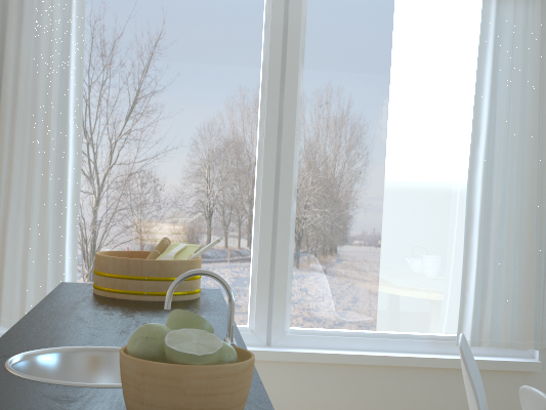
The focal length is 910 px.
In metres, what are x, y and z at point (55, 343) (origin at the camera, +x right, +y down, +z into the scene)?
(-0.52, 0.33, 2.12)

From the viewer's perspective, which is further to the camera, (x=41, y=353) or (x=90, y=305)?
(x=90, y=305)

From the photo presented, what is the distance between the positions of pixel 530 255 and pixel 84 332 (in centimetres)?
282

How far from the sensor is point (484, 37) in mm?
4572

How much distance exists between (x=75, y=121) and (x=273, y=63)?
1.02m

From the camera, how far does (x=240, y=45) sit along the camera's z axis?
4.55 meters

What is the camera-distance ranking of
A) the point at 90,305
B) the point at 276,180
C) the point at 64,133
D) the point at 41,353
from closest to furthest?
the point at 41,353 → the point at 90,305 → the point at 64,133 → the point at 276,180

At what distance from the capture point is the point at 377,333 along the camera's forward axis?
4651 mm

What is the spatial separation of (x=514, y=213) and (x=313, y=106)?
3.67 ft

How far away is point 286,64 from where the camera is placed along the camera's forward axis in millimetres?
4547

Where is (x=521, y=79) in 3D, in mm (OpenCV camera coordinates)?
(1215, -614, 4530)

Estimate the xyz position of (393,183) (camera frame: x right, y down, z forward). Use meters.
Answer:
(0.61, -0.11, 4.65)

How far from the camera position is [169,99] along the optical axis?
4518 millimetres

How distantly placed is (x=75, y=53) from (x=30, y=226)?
0.86 meters

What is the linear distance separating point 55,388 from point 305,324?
3021 mm

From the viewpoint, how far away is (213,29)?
4.53m

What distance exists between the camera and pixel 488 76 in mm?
4540

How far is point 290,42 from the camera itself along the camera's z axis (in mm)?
4545

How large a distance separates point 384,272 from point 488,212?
23.2 inches

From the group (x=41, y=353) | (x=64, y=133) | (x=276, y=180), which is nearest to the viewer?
(x=41, y=353)

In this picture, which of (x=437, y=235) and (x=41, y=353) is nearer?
(x=41, y=353)

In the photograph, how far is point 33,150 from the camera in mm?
4264
